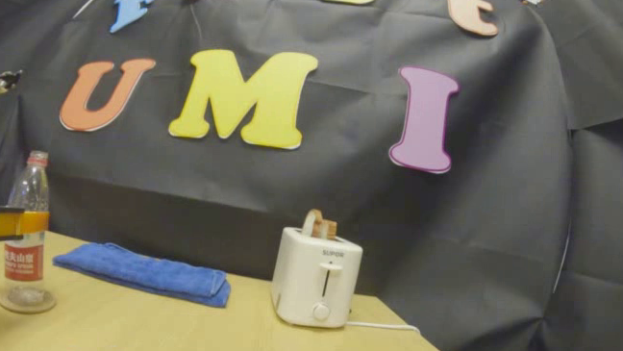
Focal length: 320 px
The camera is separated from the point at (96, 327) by 29.5 cm.
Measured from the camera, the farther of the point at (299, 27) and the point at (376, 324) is the point at (299, 27).
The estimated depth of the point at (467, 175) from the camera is 71.6 cm.
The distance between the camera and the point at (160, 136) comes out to 75.8 cm.
